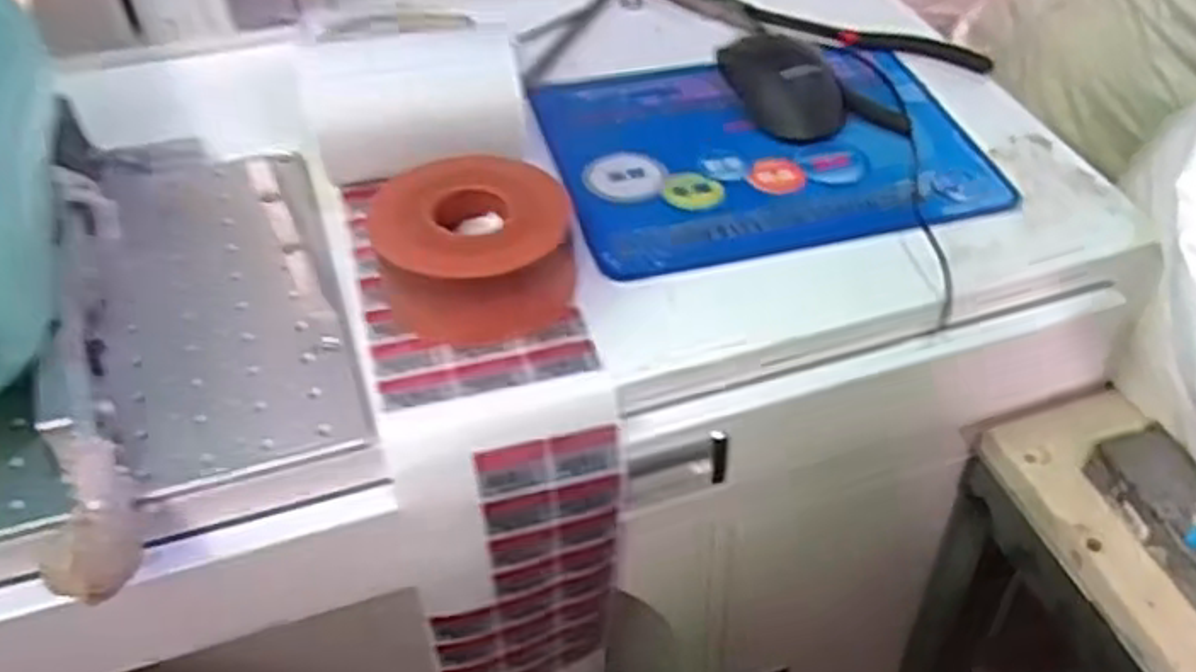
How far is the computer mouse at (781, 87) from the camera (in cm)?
64.9
